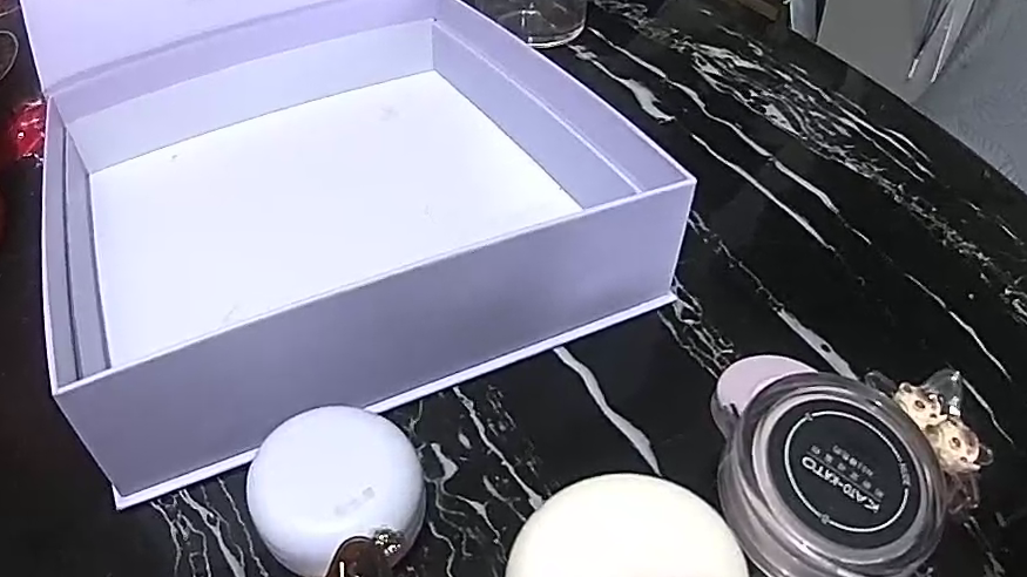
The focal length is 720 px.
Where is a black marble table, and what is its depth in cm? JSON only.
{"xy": [863, 194], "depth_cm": 32.9}
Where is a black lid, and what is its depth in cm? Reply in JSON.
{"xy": [833, 493], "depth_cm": 16.1}
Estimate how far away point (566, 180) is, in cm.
31.9
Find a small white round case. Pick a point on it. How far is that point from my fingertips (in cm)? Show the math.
Where the fingertips would meet: pixel (427, 568), depth ≈ 13.1 cm
Small white round case: pixel (335, 493), depth ≈ 18.8 cm
Ahead = object depth − fingertip depth = 18.8 − 13.1 = 5.7 cm
Right of the fingertips ≈ -2.4 cm
Down from the fingertips ≈ -0.5 cm
Straight-line distance = √(ahead² + right² + down²) = √(5.7² + (-2.4)² + (-0.5)²) = 6.2 cm
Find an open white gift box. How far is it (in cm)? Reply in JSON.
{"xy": [382, 287], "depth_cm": 20.9}
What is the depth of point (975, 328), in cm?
26.4
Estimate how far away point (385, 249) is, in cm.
30.2
